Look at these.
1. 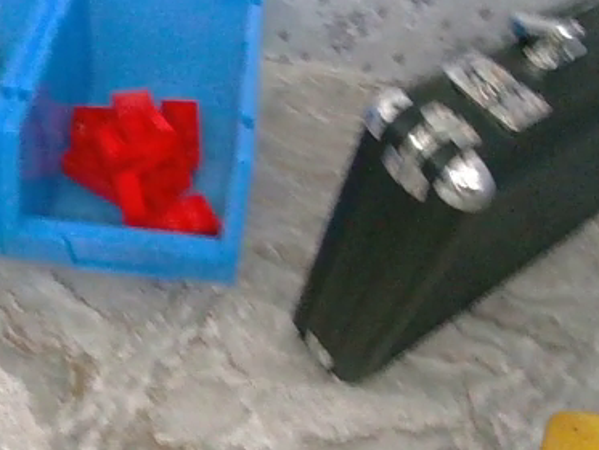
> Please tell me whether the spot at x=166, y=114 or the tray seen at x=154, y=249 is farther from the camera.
the spot at x=166, y=114
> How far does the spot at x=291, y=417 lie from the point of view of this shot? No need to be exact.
about 40 cm
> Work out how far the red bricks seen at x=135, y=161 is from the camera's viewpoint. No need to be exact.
about 44 cm
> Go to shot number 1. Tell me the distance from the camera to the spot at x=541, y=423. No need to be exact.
about 43 cm
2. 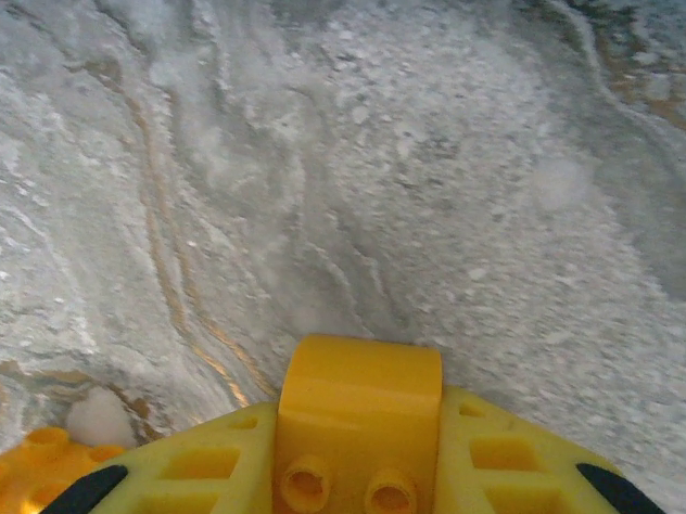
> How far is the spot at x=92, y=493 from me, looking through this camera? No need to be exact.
about 6 cm
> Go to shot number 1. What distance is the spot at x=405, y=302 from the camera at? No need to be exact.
about 32 cm
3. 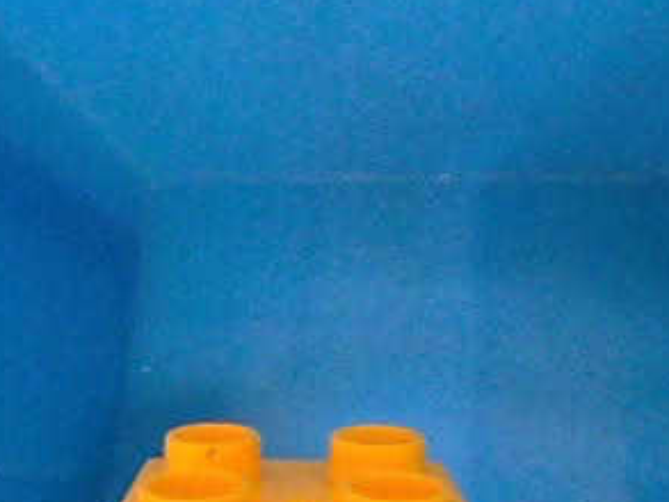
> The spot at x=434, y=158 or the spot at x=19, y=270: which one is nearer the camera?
the spot at x=19, y=270
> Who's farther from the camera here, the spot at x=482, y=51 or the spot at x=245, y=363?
the spot at x=245, y=363
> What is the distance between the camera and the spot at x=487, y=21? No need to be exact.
about 14 cm
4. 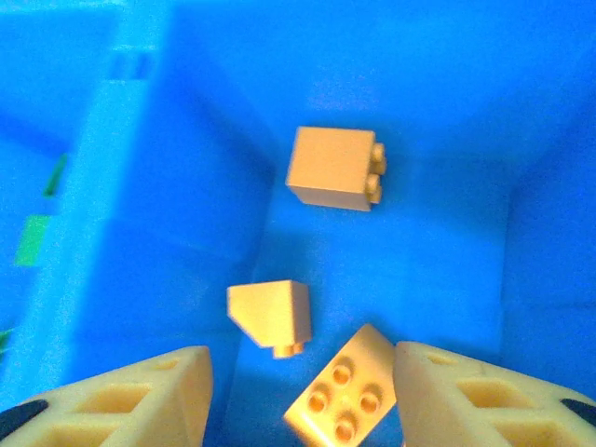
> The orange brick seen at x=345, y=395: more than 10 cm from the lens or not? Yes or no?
yes
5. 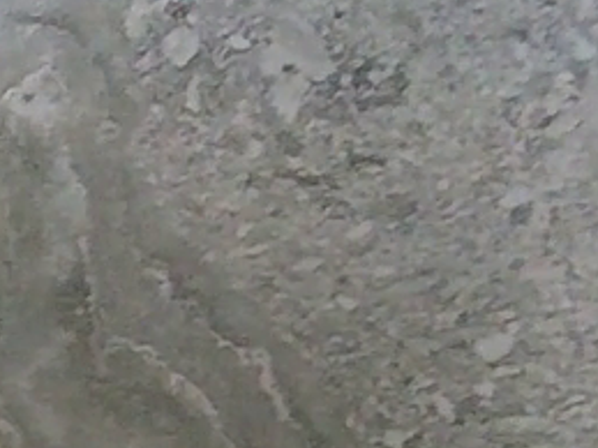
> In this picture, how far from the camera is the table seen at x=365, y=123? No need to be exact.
about 10 cm
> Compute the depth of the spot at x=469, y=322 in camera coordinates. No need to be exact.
about 9 cm
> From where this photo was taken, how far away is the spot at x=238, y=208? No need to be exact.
about 10 cm
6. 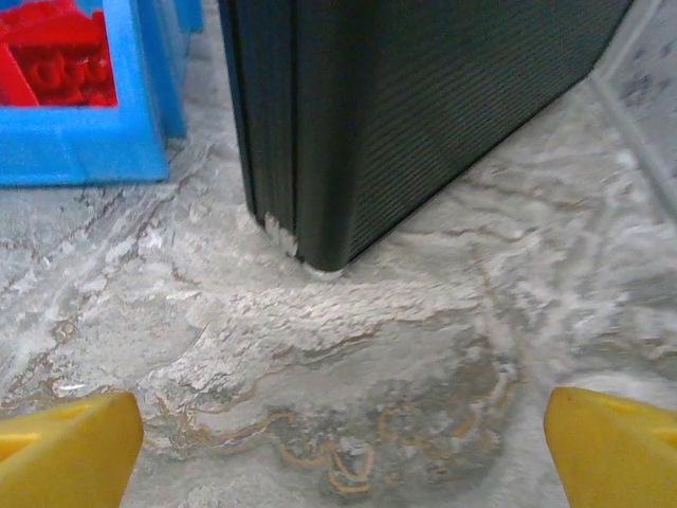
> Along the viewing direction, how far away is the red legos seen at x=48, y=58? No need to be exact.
about 23 cm
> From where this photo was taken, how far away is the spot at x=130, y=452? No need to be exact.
about 9 cm
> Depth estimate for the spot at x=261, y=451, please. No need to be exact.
about 16 cm
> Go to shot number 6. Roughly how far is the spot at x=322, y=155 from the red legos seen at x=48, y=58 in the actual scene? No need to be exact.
about 20 cm
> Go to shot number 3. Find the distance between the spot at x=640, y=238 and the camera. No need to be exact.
about 20 cm
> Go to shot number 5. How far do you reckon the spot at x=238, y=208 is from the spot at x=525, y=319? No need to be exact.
about 3 cm
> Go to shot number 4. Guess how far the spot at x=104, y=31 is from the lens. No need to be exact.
about 14 cm
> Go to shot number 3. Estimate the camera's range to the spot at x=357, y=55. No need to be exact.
about 15 cm
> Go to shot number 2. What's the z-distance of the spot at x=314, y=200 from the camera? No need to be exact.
about 10 cm
